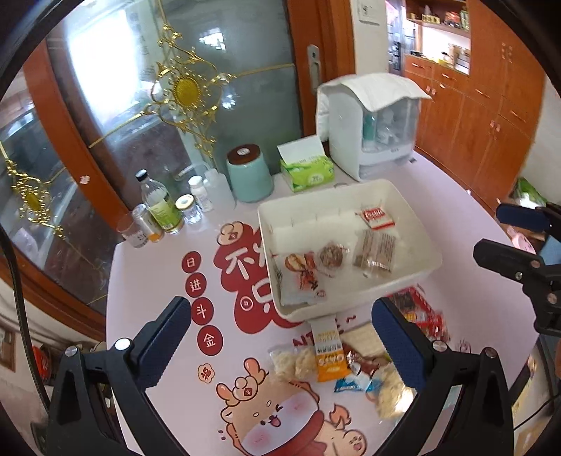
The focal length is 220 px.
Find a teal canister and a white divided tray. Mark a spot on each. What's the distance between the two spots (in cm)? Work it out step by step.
Teal canister: pixel (250, 176), depth ≈ 50.5 cm
White divided tray: pixel (297, 223), depth ≈ 49.4 cm
Gap in the image plane ≈ 16.1 cm
Depth gap = 50.5 - 49.4 = 1.1 cm
Distance = √(gap in the image plane² + depth gap²) = √(16.1² + 1.1²) = 16.1 cm
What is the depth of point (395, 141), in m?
0.48
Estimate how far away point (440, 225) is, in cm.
43.8
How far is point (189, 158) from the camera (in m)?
0.52
